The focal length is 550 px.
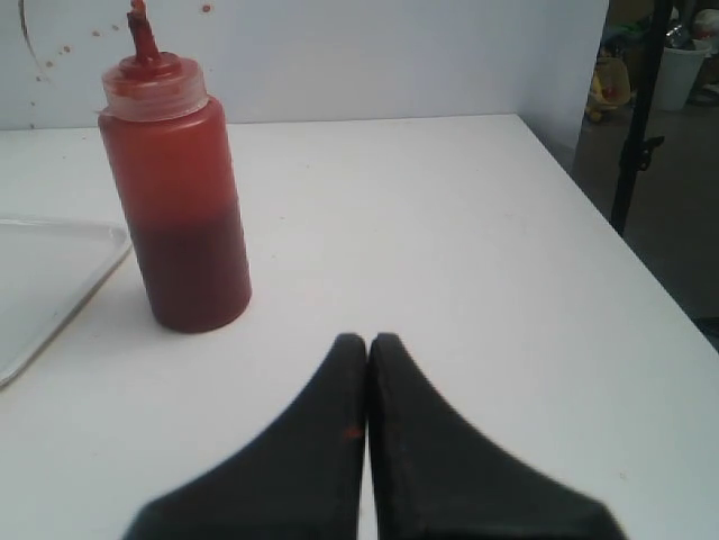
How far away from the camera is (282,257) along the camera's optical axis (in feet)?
1.474

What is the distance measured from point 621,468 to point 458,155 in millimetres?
383

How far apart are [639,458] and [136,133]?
1.038 ft

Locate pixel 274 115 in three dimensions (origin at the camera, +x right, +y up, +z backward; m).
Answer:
(-0.104, 0.164, -0.691)

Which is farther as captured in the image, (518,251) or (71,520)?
(518,251)

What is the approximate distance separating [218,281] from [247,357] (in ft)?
0.173

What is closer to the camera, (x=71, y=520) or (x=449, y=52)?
(x=71, y=520)

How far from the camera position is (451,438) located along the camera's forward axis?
0.075 metres

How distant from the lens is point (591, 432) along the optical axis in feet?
1.014

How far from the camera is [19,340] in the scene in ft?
1.207

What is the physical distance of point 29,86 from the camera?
0.643 meters

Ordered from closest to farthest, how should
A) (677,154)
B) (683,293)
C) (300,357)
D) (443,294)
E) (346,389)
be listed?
(346,389) < (300,357) < (443,294) < (683,293) < (677,154)

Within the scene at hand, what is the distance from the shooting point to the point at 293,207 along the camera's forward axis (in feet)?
1.695

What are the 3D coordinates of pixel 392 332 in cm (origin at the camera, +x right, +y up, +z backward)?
(2.3, -5.8, -37.5)

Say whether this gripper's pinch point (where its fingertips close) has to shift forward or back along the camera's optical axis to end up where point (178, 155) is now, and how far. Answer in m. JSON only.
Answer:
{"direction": "forward", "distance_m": 0.185}

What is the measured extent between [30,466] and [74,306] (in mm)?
128

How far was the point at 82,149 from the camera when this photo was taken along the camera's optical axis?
2.058 feet

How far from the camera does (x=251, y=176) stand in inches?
22.46

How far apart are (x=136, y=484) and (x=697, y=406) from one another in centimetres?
31.2

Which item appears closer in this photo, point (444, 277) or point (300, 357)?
point (300, 357)

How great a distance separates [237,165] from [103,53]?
0.208m

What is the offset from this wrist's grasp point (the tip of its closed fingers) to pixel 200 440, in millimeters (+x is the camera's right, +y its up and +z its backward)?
(-88, -72, -184)

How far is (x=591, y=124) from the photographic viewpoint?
2.795 meters

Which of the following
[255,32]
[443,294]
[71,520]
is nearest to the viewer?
[71,520]

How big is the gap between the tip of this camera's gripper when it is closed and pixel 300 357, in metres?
0.241

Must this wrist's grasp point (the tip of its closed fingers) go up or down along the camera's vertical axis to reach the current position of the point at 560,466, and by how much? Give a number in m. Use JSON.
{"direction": "down", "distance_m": 0.080}

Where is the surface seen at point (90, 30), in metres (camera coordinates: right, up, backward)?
(-0.294, 0.237, -0.613)
